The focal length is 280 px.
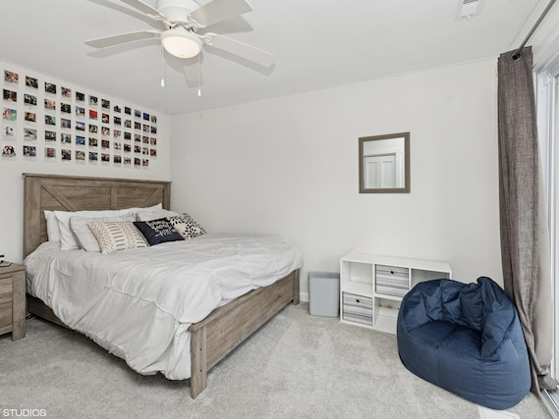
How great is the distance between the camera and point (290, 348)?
2.21m

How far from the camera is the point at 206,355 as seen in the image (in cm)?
177

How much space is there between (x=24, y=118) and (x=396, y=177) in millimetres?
3636

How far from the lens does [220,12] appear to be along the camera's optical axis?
1465mm

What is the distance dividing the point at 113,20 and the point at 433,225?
303 cm

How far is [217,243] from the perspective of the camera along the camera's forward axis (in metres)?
2.80

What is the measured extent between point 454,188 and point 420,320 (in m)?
1.25

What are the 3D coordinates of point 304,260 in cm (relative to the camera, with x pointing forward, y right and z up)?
(324, 28, -58)

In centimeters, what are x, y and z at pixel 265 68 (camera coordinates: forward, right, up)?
(266, -13, 132)

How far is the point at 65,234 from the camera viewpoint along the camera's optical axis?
266cm

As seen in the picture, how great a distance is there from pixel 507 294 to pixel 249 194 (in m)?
2.66

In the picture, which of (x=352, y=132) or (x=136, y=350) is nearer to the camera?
(x=136, y=350)

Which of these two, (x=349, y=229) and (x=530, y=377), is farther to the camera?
(x=349, y=229)

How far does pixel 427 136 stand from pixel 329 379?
2.23m

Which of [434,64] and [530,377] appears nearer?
[530,377]

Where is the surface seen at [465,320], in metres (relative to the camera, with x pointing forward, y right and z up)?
(2.06, 1.35, -0.81)

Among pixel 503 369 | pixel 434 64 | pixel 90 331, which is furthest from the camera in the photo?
pixel 434 64

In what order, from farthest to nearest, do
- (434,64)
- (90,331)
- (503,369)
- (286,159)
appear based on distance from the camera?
(286,159) > (434,64) > (90,331) > (503,369)

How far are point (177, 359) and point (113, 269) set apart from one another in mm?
838

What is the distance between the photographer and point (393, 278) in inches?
98.8

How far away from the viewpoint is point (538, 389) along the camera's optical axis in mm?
1675

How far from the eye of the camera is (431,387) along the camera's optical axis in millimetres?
1762

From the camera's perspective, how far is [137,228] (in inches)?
112
